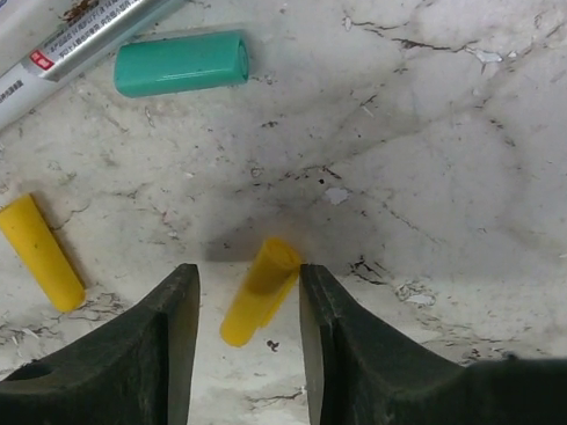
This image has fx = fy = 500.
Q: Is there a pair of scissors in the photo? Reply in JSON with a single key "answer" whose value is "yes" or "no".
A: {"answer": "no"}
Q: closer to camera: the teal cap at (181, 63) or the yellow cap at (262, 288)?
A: The teal cap
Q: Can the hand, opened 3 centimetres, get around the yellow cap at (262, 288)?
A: Yes
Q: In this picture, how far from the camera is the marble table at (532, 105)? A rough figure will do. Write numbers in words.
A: Twelve centimetres
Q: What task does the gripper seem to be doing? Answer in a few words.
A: Picking up a small yellow object
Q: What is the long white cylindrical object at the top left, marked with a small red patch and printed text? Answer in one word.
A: Marker
